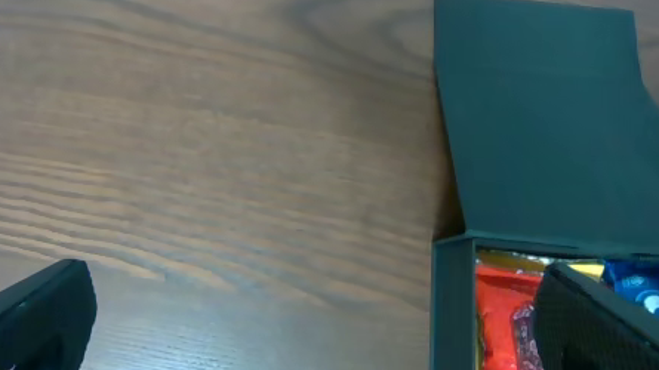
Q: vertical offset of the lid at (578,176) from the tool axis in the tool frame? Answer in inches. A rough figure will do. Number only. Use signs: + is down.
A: 5
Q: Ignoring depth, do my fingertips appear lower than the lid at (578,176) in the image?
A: yes
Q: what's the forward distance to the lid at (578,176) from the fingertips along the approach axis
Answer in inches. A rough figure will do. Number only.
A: 9
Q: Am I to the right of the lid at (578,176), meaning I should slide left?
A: no
